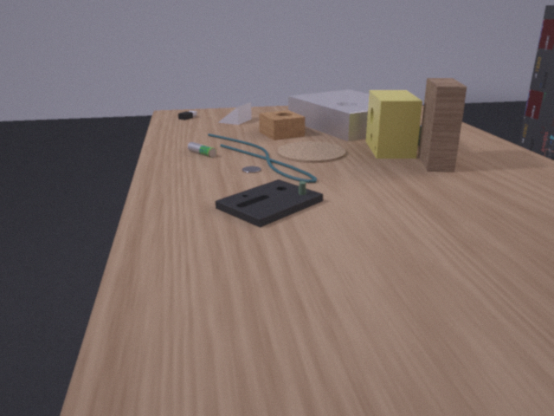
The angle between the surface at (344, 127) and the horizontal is 90°.
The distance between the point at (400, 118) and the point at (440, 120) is 7.0cm.
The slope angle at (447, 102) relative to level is 90°.
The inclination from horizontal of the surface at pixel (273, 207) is 0°.
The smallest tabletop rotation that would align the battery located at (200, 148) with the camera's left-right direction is 43°.
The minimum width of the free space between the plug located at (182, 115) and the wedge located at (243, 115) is 6.2cm.
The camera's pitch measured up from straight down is 67°.
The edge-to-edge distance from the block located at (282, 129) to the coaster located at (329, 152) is 3.9cm.
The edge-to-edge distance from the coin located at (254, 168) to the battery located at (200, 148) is 7.1cm.
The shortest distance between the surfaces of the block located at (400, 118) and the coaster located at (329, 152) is 4.1cm.
